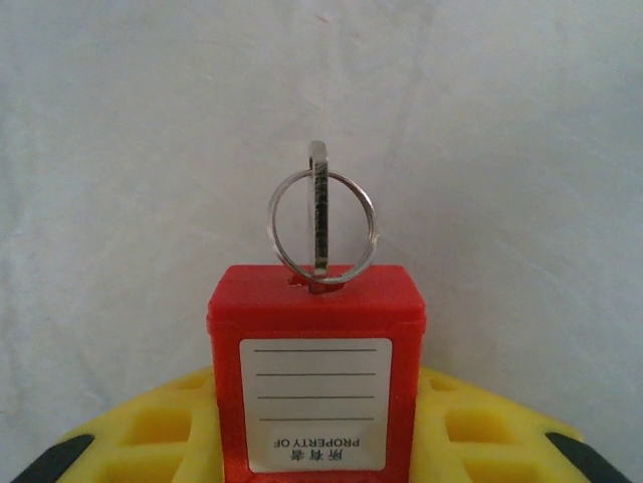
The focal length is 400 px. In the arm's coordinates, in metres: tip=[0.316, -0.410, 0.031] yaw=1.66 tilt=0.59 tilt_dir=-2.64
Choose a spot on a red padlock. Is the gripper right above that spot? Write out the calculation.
Red padlock: at (316, 372)
Spot straight below the gripper: (328, 381)
Gap right in the picture ≈ 0.006 m, after correcting for the viewing angle (in raw pixels, the point is left of the landing spot)
Gap up in the picture ≈ 0.012 m
Picture right, in the arm's axes = (cos(yaw), sin(yaw)) = (cos(1.66), sin(1.66)) = (-0.089, 0.996)
Picture up, in the arm's axes = (-sin(yaw), cos(yaw)) = (-0.996, -0.089)
Move = gap right × picture right + gap up × picture up = 0.006 × (-0.089, 0.996) + 0.012 × (-0.996, -0.089) = (-0.012, 0.005) m
New position = tip + move = (0.316, -0.410) + (-0.012, 0.005) = (0.304, -0.405) m
Length of the move = √((-0.012)² + 0.005²) = 0.013 m
Lined up (within 0.02 m)? 0.013 < 0.02, so yes
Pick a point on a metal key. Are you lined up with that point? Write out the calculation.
Metal key: at (319, 216)
Spot straight below the gripper: (328, 381)
Gap right in the picture ≈ 0.008 m, after correcting for the viewing angle (in raw pixels, the point is left of the landing spot)
Gap up in the picture ≈ 0.037 m
Picture right, in the arm's axes = (cos(yaw), sin(yaw)) = (cos(1.66), sin(1.66)) = (-0.089, 0.996)
Picture up, in the arm's axes = (-sin(yaw), cos(yaw)) = (-0.996, -0.089)
Move = gap right × picture right + gap up × picture up = 0.008 × (-0.089, 0.996) + 0.037 × (-0.996, -0.089) = (-0.038, 0.005) m
New position = tip + move = (0.316, -0.410) + (-0.038, 0.005) = (0.278, -0.405) m
Length of the move = √((-0.038)² + 0.005²) = 0.038 m
Lined up (within 0.02 m)? 0.038 ≥ 0.02, so no
